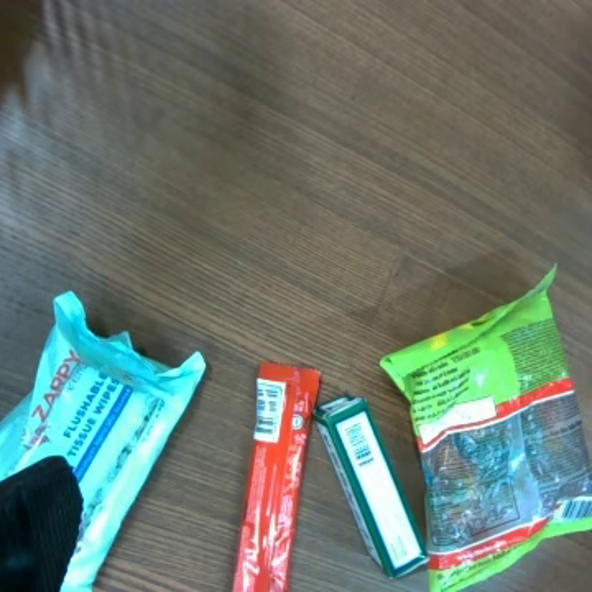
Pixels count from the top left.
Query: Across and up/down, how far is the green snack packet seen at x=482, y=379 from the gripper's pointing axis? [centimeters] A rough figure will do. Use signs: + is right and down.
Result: +8, +10
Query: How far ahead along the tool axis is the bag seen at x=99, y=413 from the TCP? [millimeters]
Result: 122
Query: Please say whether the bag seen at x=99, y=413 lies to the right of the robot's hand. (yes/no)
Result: no
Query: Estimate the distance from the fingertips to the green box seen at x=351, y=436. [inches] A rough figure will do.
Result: 7
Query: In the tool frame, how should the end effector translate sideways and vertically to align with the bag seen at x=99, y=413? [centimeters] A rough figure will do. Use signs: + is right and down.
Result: -11, +8
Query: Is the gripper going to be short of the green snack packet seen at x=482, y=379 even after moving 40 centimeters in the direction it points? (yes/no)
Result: no
